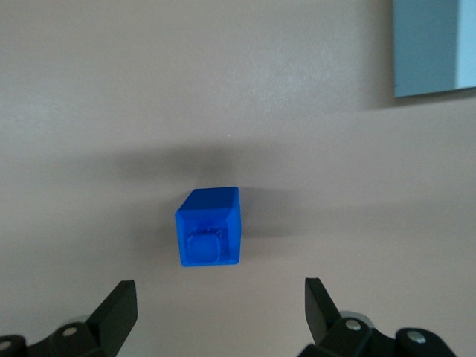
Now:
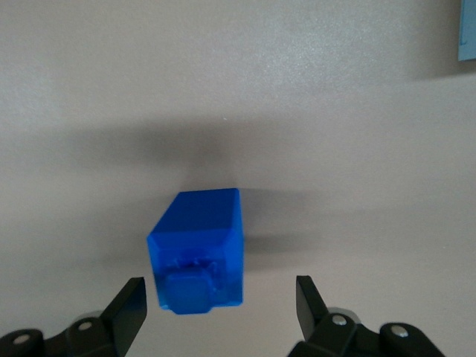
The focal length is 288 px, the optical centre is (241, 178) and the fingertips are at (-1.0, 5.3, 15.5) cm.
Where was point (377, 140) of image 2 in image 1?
[340, 152]
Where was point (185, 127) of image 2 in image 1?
[199, 142]
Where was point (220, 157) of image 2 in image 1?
[224, 164]
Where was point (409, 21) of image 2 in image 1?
[359, 69]
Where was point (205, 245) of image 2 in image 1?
[214, 218]
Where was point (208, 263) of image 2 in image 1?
[216, 231]
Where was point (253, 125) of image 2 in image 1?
[249, 140]
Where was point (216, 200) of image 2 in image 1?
[221, 194]
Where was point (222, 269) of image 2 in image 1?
[225, 235]
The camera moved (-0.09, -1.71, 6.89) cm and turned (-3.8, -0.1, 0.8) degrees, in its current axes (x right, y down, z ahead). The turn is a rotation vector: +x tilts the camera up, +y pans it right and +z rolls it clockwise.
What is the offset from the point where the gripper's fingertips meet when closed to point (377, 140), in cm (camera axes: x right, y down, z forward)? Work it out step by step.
In image 1: (340, 152)
Lens distortion: small
Without the rotation = (340, 152) rotated by (3.8, 0.1, -0.8) degrees = (341, 131)
Shift in x = 341 - 377 = -36 px
Pixels from centre = 341 - 241 = 100 px
Depth = (focal length × move right - pixels from centre × move ahead) / shift = (288 × (-0.09) - 100 × 6.89) / (-36) = (-25.92 - 689) / (-36) = -714.92 / (-36) = 19.9 cm
Right of the camera = (x - centre x) × depth / focal length = (377 - 241) × 19.9 / 288 = 9.4 cm
Down from the camera = (y - centre y) × depth / focal length = (140 - 178) × 19.9 / 288 = -2.6 cm
Offset = (right, down, depth) - fingertips = (9.4, -2.6, 19.9) - (-1.0, 5.3, 15.5) = (10.4, -7.9, 4.4) cm
Between the fingers? no
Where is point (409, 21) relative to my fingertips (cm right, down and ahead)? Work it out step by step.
In image 1: (359, 69)
Lens distortion: small
Without the rotation = (359, 69) rotated by (3.8, 0.1, -0.8) degrees = (361, 45)
Shift in x = 361 - 409 = -48 px
Pixels from centre = 361 - 241 = 120 px
Depth = (focal length × move right - pixels from centre × move ahead) / shift = (288 × (-0.09) - 120 × 6.89) / (-48) = (-25.92 - 826.8) / (-48) = -852.72 / (-48) = 17.8 cm
Right of the camera ≈ 10.5 cm
Down from the camera ≈ -9.9 cm
Offset = (right, down, depth) - fingertips = (10.5, -9.9, 17.8) - (-1.0, 5.3, 15.5) = (11.5, -15.2, 2.3) cm
Between the fingers? no
